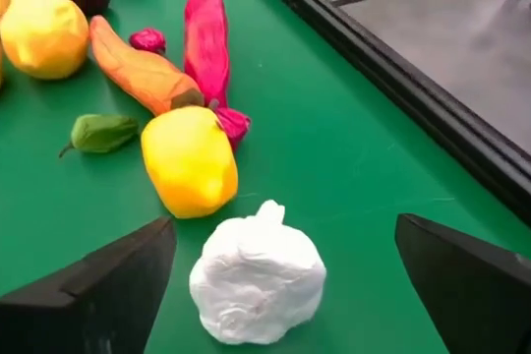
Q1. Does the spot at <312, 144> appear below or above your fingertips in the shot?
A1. Above

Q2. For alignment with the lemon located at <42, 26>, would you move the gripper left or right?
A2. left

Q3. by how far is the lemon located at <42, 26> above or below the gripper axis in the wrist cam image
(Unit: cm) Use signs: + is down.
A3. -7.6

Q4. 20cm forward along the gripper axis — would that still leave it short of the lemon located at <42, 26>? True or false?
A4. False

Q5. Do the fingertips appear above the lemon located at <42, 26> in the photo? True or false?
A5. False

